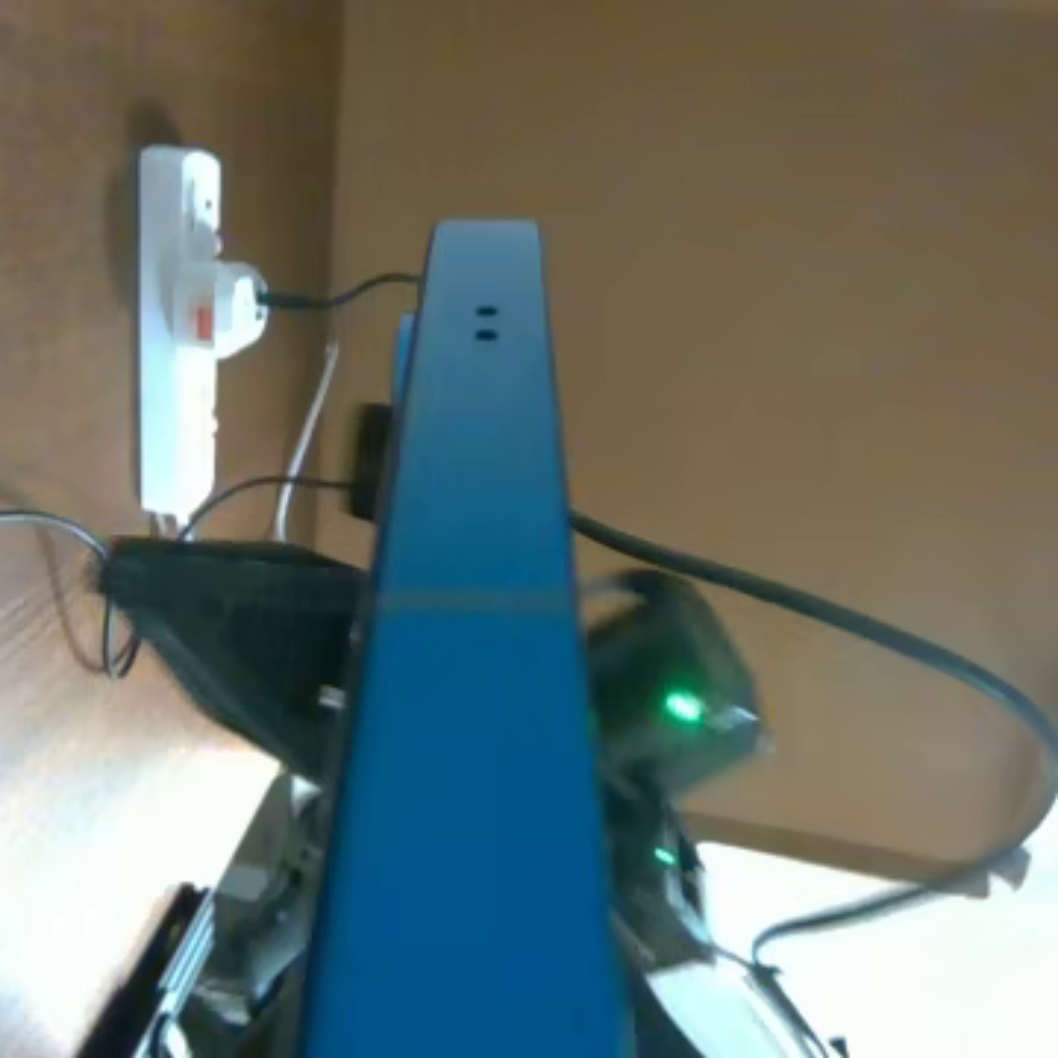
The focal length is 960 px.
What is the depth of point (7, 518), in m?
0.424
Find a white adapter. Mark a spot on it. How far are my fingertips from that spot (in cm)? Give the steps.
Where the fingertips would meet: pixel (486, 869), depth ≈ 9.5 cm
White adapter: pixel (204, 312), depth ≈ 50.9 cm
Forward = object depth - fingertip depth = 50.9 - 9.5 = 41.4 cm
Right of the fingertips ≈ -15.5 cm
Down from the fingertips ≈ -15.0 cm
Distance = sqrt(forward^2 + right^2 + down^2) = sqrt(41.4^2 + (-15.5)^2 + (-15.0)^2) = 46.7 cm
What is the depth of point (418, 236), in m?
0.894
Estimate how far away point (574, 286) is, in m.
0.884
